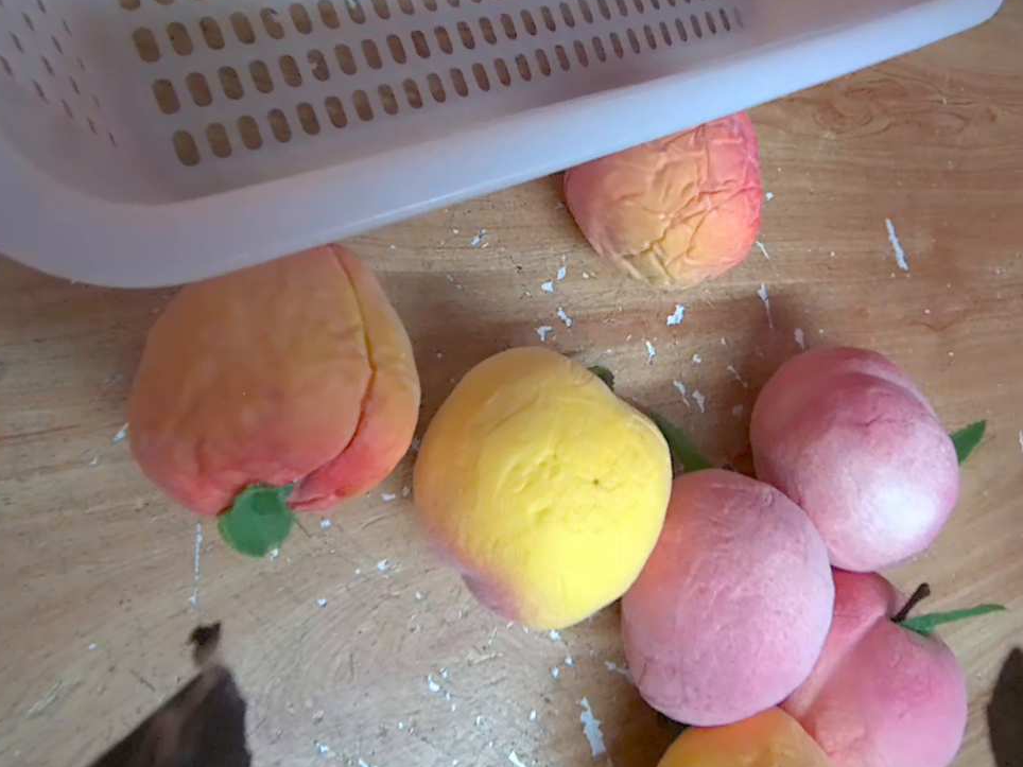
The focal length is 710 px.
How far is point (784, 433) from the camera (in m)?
0.275
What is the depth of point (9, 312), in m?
0.199
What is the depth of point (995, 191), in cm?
44.3
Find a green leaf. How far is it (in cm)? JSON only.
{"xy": [259, 520], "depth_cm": 18.9}
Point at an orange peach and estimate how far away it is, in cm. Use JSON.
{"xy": [670, 202], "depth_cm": 24.3}
